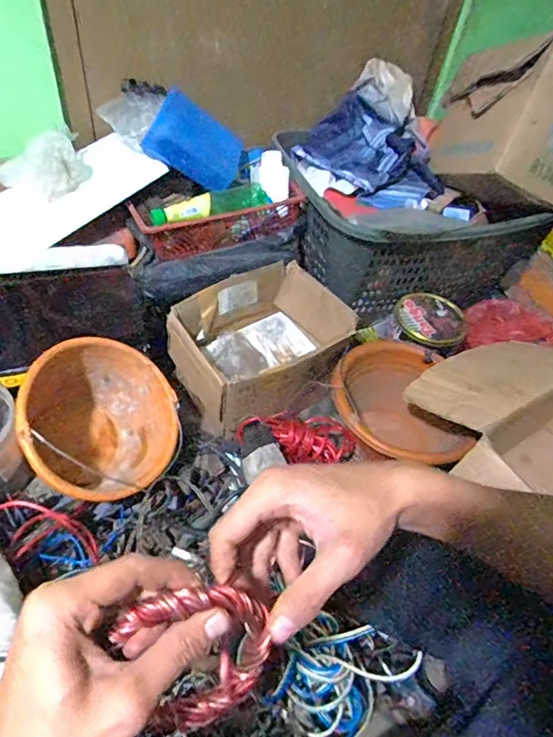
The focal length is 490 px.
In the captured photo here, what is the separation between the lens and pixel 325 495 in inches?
11.74

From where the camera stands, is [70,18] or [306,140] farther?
[306,140]

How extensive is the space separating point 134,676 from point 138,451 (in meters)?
0.646

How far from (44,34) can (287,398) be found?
74.5 cm

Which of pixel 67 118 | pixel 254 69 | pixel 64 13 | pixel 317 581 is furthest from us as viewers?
pixel 254 69

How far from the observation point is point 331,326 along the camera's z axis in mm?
974

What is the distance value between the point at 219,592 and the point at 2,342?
705 mm

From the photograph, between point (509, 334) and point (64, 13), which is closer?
point (64, 13)

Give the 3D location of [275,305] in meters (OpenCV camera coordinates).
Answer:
(-0.002, -0.135, 1.034)

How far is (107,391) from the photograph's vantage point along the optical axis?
900mm

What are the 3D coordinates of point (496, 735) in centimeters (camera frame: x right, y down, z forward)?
(18.0, 30.1, 42.1)

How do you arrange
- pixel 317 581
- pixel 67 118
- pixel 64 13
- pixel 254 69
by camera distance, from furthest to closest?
pixel 254 69 > pixel 67 118 > pixel 64 13 > pixel 317 581

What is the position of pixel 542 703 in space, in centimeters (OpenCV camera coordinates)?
(21.1, 26.6, 40.8)

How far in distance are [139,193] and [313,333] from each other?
439mm

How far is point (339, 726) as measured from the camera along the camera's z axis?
2.076 ft

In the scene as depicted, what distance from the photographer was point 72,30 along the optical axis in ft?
2.712

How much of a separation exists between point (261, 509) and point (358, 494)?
0.198 feet

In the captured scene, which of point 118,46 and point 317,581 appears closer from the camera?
point 317,581

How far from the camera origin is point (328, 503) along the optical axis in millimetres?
294

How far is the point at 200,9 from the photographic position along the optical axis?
88.7 centimetres

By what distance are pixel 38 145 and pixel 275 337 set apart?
0.557m

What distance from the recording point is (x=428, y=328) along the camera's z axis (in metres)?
1.016

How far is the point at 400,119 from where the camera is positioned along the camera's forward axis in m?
1.086
